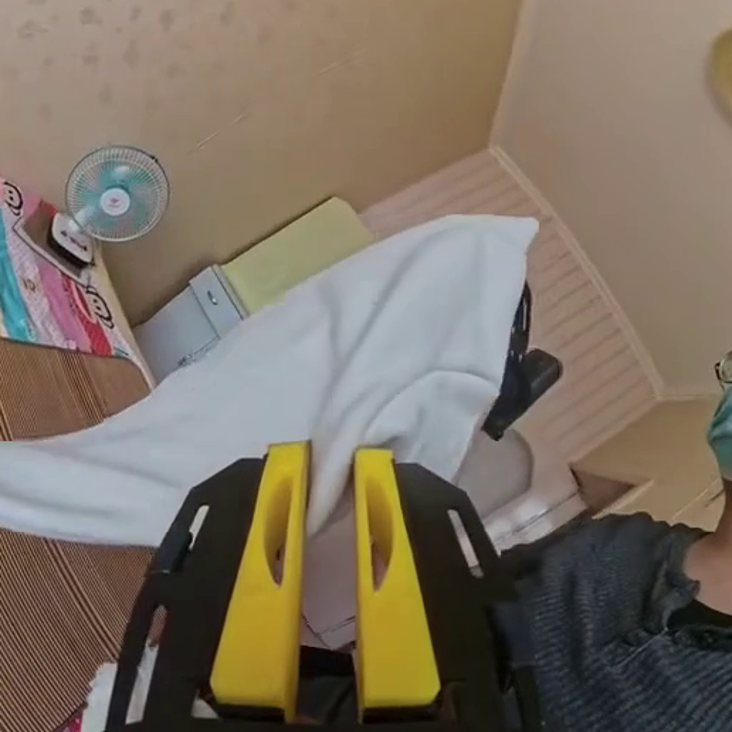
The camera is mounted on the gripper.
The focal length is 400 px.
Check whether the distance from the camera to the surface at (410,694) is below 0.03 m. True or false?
false
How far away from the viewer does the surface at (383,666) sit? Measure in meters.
0.057 m
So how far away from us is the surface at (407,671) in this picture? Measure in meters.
0.056 m
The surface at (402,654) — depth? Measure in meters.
0.059 m
